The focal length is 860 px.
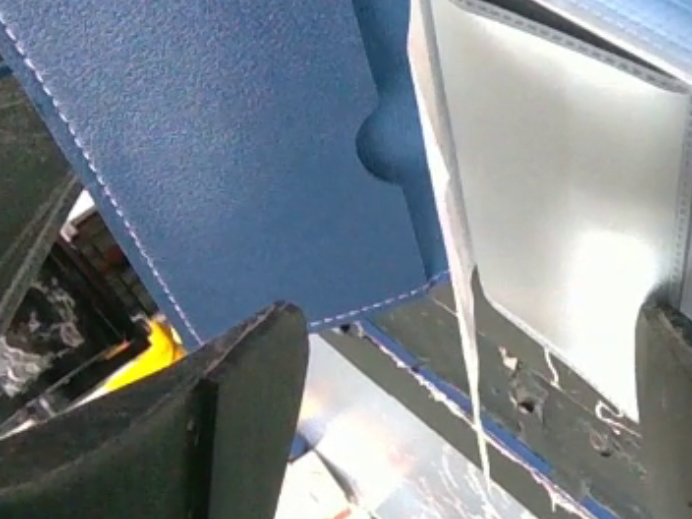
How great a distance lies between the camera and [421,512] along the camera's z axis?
59.1 cm

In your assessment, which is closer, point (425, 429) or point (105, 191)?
point (105, 191)

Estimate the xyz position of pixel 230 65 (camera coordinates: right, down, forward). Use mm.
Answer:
(-20, -34, 156)

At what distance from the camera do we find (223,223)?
0.181 meters

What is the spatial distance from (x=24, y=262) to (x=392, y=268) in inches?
3.14

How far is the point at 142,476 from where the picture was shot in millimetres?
89

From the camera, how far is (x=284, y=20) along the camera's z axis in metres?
0.151

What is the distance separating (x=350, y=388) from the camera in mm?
503

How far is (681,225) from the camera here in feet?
0.386

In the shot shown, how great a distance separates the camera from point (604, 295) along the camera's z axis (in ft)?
0.476

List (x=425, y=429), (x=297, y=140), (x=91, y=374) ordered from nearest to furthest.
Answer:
1. (x=297, y=140)
2. (x=91, y=374)
3. (x=425, y=429)

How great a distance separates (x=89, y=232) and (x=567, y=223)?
0.313 metres

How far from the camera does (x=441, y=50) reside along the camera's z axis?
13.4 cm

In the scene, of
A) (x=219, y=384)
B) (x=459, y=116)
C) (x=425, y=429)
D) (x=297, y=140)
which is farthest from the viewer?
(x=425, y=429)

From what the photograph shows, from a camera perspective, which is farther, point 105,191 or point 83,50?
point 105,191

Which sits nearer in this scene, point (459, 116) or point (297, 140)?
point (459, 116)

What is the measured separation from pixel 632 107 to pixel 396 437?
0.399 meters

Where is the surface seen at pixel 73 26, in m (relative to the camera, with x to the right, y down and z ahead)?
(-0.043, -0.038, 0.147)

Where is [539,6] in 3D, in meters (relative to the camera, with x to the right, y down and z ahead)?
(0.027, -0.036, 0.116)

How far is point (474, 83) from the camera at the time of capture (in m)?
0.133

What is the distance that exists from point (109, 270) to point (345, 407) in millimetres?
200

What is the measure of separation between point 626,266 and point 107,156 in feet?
0.314
